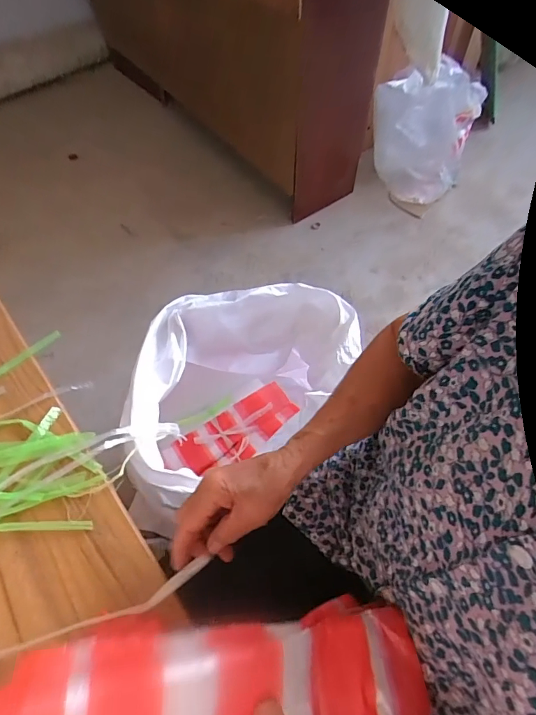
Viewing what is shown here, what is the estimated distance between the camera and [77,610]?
388 mm

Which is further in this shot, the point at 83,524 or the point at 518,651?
the point at 83,524

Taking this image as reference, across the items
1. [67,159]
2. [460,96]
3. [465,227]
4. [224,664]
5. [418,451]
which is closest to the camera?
[224,664]

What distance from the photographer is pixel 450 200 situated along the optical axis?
115.8 centimetres

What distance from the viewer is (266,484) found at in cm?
36.7

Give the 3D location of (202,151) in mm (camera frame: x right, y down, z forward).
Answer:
(-172, -538, 1101)

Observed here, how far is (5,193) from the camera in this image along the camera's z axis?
1291 millimetres

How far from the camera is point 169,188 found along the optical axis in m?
1.147

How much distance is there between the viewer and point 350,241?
114.3 centimetres

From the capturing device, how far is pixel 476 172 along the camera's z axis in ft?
3.831

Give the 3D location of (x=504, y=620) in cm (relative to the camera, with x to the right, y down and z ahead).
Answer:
(14.5, 16.2, 25.9)

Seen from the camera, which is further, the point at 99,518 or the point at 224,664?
the point at 99,518

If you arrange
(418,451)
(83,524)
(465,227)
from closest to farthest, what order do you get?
(418,451) < (83,524) < (465,227)

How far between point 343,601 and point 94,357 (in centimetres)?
84.7

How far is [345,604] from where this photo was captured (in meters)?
0.361

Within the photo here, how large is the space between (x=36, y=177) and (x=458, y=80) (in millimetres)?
1183

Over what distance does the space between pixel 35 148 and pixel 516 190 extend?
145.4 cm

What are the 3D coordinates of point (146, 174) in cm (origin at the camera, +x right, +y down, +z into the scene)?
(-32.1, -48.6, 111.9)

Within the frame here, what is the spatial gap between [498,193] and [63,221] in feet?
4.125

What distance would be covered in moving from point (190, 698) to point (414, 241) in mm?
1103

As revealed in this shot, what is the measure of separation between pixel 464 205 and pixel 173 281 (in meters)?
0.823

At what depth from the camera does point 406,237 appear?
114.1 centimetres

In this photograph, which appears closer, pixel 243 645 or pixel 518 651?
pixel 518 651
